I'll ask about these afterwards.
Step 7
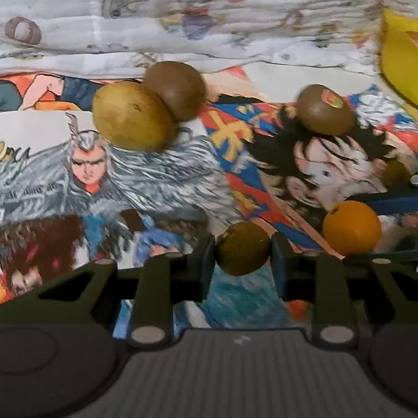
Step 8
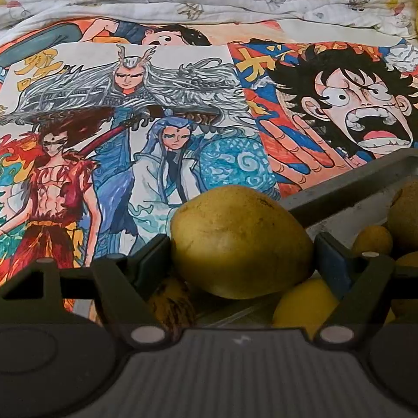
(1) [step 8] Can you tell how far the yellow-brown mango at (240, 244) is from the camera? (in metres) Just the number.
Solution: 0.130
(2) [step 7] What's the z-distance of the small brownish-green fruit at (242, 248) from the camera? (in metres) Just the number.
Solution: 0.151
